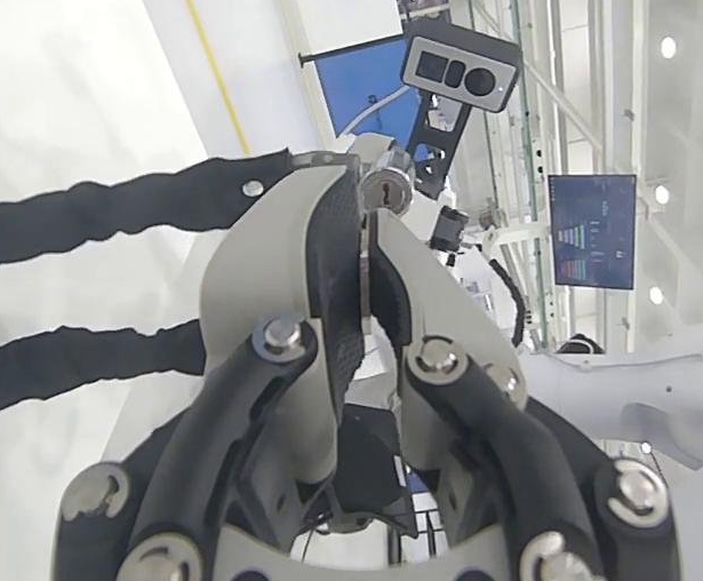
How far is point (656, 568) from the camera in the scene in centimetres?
6.7

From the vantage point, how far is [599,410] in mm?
532

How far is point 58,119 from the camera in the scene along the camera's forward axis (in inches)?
15.13

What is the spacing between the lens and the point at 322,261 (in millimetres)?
110

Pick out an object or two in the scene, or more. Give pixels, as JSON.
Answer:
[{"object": "keyhole", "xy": [386, 195]}]

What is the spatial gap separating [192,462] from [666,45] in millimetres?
5237

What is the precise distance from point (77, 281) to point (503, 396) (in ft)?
1.218

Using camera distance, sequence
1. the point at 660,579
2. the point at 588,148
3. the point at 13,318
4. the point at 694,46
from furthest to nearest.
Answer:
the point at 588,148 → the point at 694,46 → the point at 13,318 → the point at 660,579

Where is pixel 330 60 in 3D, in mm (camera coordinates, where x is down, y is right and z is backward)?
(-1917, -173, -4362)

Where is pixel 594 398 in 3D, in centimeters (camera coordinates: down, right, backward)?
(10.2, 23.1, -53.2)

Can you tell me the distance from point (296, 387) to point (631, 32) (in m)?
5.173

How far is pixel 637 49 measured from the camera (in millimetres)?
4171

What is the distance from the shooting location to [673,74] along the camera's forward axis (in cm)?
419.3

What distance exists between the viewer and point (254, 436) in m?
0.087

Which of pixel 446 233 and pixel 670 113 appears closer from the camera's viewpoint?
pixel 446 233

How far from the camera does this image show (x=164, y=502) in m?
0.073

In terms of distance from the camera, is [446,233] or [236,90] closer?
[446,233]

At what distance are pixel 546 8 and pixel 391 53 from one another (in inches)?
69.30
